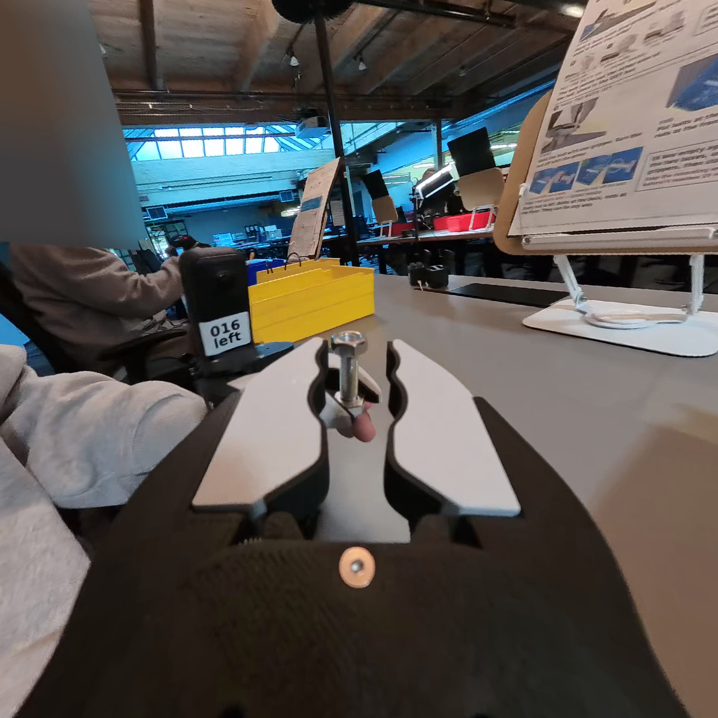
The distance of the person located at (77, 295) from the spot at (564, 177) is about 44.5 inches.
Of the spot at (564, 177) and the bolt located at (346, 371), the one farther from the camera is the spot at (564, 177).
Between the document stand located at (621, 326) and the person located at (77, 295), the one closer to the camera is the document stand.
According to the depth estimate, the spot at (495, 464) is 2.9 inches from the camera.
